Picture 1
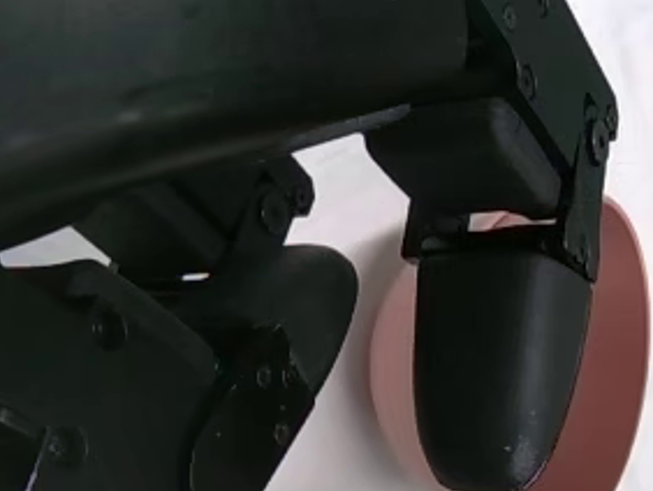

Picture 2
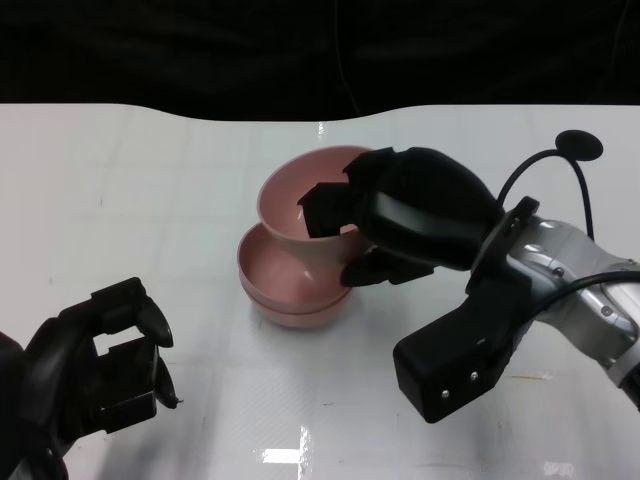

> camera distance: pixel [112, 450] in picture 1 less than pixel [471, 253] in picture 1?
yes
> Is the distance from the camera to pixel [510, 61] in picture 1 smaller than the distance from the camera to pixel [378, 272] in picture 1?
yes
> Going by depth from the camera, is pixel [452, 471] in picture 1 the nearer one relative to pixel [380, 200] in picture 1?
yes
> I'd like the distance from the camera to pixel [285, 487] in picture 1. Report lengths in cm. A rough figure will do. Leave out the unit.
30
